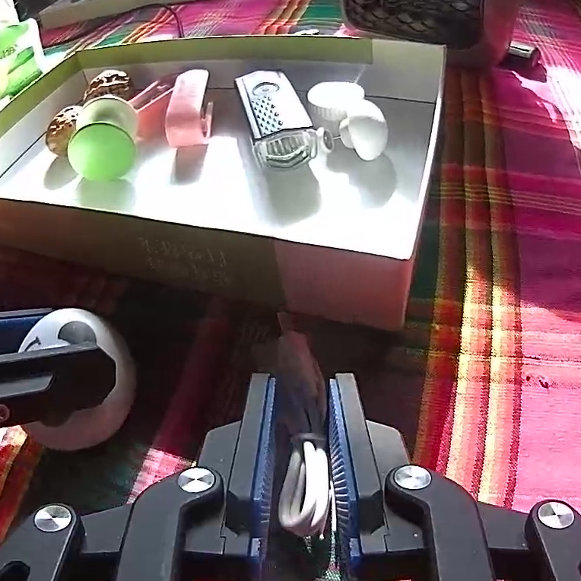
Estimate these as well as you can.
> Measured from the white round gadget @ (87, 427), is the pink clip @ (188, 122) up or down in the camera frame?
up
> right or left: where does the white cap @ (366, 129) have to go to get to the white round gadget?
left
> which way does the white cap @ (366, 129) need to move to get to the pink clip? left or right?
left
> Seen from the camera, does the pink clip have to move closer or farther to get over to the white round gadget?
closer
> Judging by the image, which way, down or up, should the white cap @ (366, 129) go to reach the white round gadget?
down
